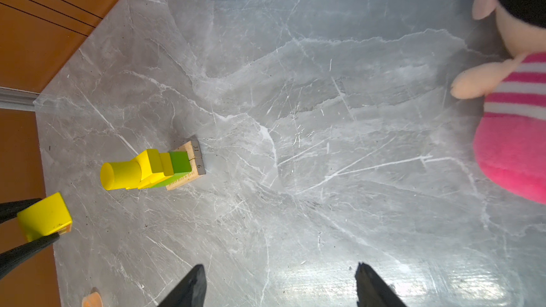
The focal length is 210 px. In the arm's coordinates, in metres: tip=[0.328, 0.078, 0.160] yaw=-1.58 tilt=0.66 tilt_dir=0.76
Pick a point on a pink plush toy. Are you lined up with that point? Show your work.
Pink plush toy: at (534, 132)
Spot straight below the gripper: (345, 203)
Error right in the picture ≈ 0.115 m
Error up in the picture ≈ 0.061 m
Picture right, in the arm's axes = (cos(yaw), sin(yaw)) = (cos(-1.58), sin(-1.58)) = (-0.009, -1.000)
Picture up, in the arm's axes = (-sin(yaw), cos(yaw)) = (1.000, -0.009)
Move = error right × picture right + error up × picture up = 0.115 × (-0.009, -1.000) + 0.061 × (1.000, -0.009) = (0.060, -0.116) m
Goal = tip + move = (0.328, 0.078) + (0.060, -0.116) = (0.388, -0.038) m
Length of the move = √(0.060² + (-0.116)²) = 0.131 m
Lined up (within 0.02 m)? 0.131 ≥ 0.02, so no
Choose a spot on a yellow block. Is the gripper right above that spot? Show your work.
Yellow block: at (46, 218)
Spot straight below the gripper: (345, 203)
Error right in the picture ≈ -0.222 m
Error up in the picture ≈ -0.003 m
Picture right, in the arm's axes = (cos(yaw), sin(yaw)) = (cos(-1.58), sin(-1.58)) = (-0.009, -1.000)
Picture up, in the arm's axes = (-sin(yaw), cos(yaw)) = (1.000, -0.009)
Move = error right × picture right + error up × picture up = -0.222 × (-0.009, -1.000) + (-0.003) × (1.000, -0.009) = (-0.001, 0.222) m
Goal = tip + move = (0.328, 0.078) + (-0.001, 0.222) = (0.327, 0.300) m
Length of the move = √((-0.001)² + 0.222²) = 0.222 m
Lined up (within 0.02 m)? 0.222 ≥ 0.02, so no
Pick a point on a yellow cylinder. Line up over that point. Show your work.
Yellow cylinder: at (120, 174)
Spot straight below the gripper: (345, 203)
Error right in the picture ≈ -0.233 m
Error up in the picture ≈ 0.027 m
Picture right, in the arm's axes = (cos(yaw), sin(yaw)) = (cos(-1.58), sin(-1.58)) = (-0.009, -1.000)
Picture up, in the arm's axes = (-sin(yaw), cos(yaw)) = (1.000, -0.009)
Move = error right × picture right + error up × picture up = -0.233 × (-0.009, -1.000) + 0.027 × (1.000, -0.009) = (0.029, 0.233) m
Goal = tip + move = (0.328, 0.078) + (0.029, 0.233) = (0.357, 0.311) m
Length of the move = √(0.029² + 0.233²) = 0.235 m
Already lined up (within 0.02 m)? 0.235 ≥ 0.02, so no
